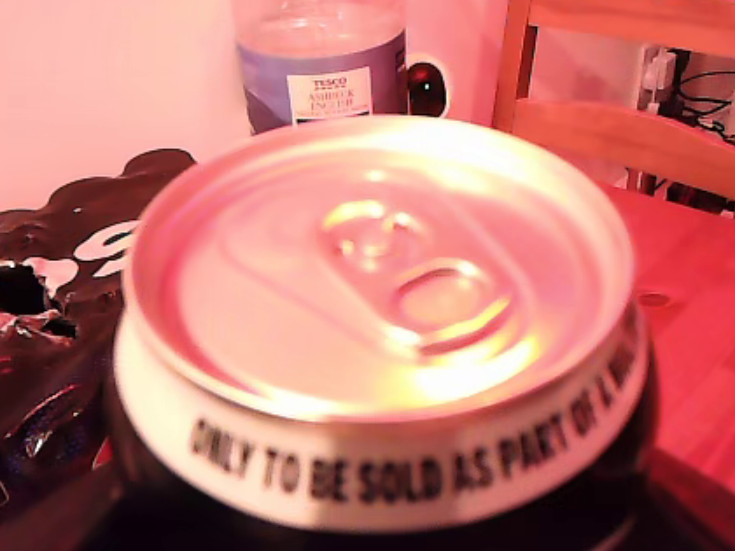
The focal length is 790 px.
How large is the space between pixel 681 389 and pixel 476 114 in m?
0.598

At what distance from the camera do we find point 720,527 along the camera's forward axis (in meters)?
0.092

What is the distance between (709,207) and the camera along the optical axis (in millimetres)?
877

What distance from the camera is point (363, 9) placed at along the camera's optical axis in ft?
2.186

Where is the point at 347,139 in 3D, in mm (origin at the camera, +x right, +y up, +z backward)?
(-3, 18, -101)

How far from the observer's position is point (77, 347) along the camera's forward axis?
1.440 ft

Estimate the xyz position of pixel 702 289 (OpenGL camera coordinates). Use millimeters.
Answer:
(269, -11, -644)

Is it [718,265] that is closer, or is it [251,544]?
[251,544]

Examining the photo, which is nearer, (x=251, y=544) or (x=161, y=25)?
(x=251, y=544)

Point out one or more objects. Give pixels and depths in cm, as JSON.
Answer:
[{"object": "top can", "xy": [378, 364], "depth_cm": 7.3}]

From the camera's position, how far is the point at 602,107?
35.14 inches

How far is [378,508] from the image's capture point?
0.069 m

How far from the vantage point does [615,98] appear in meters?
1.391

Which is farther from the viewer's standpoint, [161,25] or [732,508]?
[161,25]

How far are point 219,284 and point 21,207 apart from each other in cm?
61.0

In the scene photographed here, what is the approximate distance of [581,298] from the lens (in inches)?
3.10

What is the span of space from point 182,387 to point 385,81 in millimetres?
648

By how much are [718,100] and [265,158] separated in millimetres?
1697
